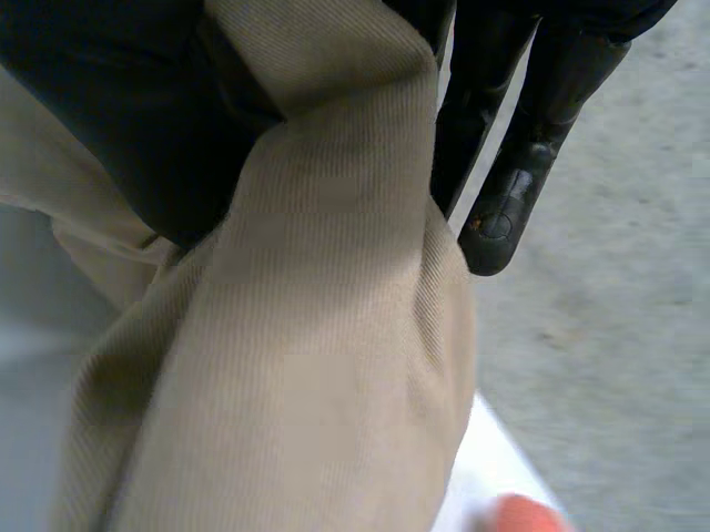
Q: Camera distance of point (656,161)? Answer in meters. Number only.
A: 0.482
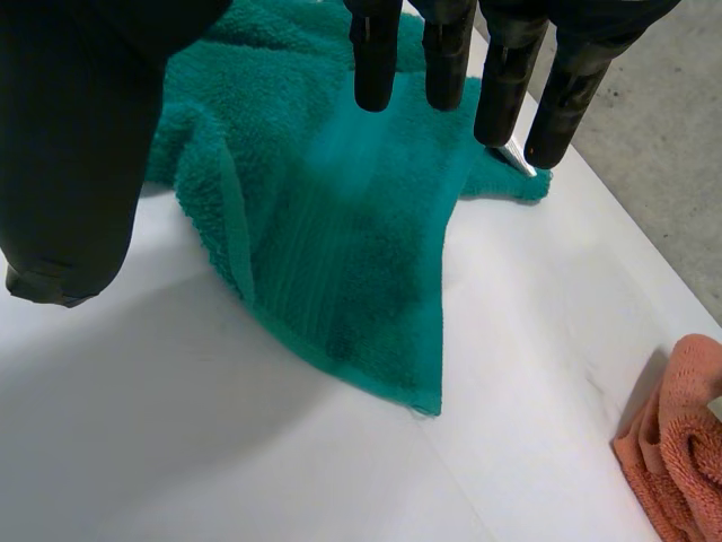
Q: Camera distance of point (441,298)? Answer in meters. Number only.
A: 0.254
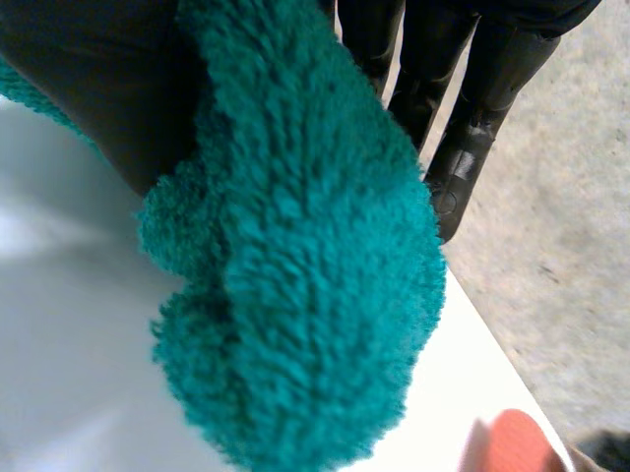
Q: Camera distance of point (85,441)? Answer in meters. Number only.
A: 0.116
